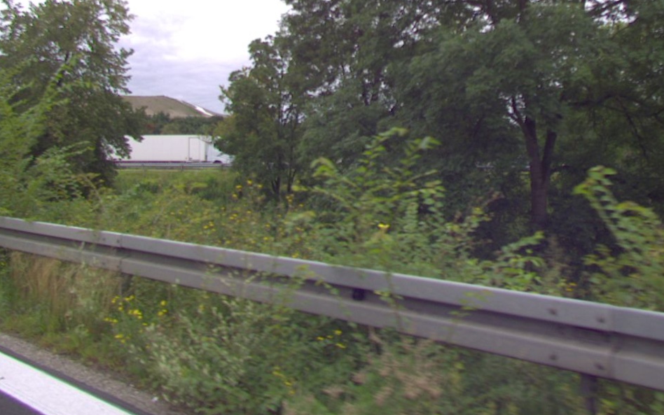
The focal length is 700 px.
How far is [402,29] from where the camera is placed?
57.9ft

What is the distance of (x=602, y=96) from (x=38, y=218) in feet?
41.8

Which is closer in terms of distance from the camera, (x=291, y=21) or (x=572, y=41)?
(x=572, y=41)

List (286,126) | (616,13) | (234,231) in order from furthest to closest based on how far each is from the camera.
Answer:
(234,231) > (286,126) > (616,13)

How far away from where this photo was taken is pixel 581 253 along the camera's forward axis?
16.0 m

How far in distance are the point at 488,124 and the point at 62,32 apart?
2231 centimetres

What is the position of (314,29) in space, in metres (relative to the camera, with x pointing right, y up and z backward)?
(-0.66, 6.88, -27.30)

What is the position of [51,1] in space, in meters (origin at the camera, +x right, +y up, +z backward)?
(-12.46, 8.95, -30.95)

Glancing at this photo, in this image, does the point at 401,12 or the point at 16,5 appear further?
the point at 16,5

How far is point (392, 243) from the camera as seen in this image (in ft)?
55.9

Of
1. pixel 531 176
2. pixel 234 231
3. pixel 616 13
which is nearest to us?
pixel 616 13

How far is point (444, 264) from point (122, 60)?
24121 mm

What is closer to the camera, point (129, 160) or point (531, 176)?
point (531, 176)

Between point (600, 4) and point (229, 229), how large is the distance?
41.9 meters

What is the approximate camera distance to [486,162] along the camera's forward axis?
44.9 feet

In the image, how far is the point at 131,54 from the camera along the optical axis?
33.5 m

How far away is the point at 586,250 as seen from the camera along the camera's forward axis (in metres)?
16.0

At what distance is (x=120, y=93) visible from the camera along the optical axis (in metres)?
35.0

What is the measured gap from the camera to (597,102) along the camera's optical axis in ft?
52.0

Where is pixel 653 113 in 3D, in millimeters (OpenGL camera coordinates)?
(7229, 2052, -15218)

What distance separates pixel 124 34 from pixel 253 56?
43.5ft

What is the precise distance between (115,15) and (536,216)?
827 inches

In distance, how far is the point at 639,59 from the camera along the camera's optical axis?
13.6m
